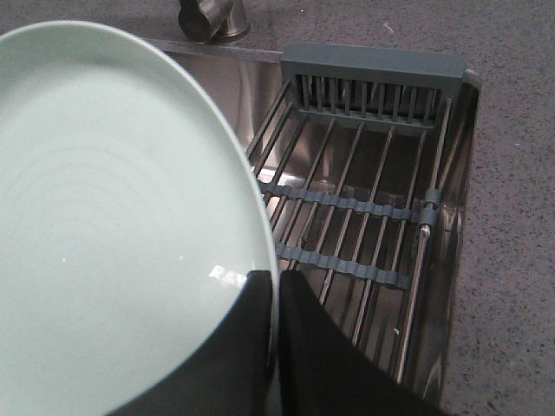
Point <181, 358> or point <535, 144>: which one is farther away from the camera?
1. point <181, 358>
2. point <535, 144>
Answer:
2
Point <3, 232> or point <395, 124>: which one is farther away from the camera?
1. point <395, 124>
2. point <3, 232>
Answer:
1
Point <93, 233> or point <54, 13>: which one is farther away from the camera?
1. point <93, 233>
2. point <54, 13>
Answer:
2
What is the depth value of point <492, 322>?
1. 5.0 inches
2. 10.8 inches
Answer:
2
